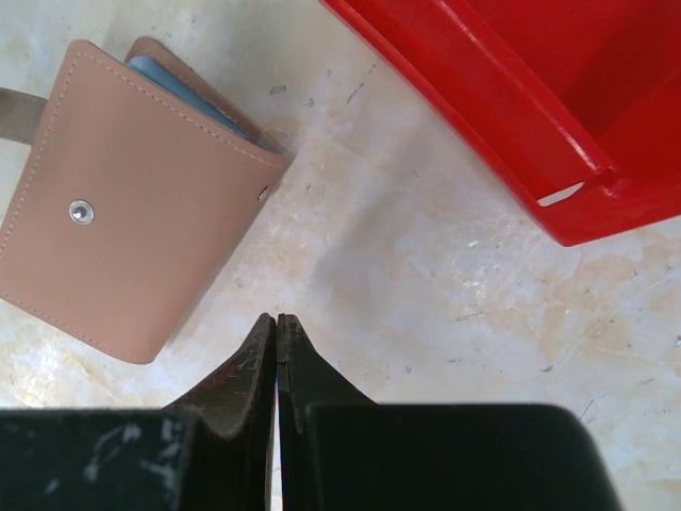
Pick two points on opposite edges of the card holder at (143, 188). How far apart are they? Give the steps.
Real span: about 11.4 cm
Edges: (14, 305), (182, 64)
Span in pixels = sqrt((182 - 14)^2 + (305 - 64)^2) = 294 px
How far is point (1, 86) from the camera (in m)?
0.193
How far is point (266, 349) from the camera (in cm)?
10.8
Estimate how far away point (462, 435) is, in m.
0.033
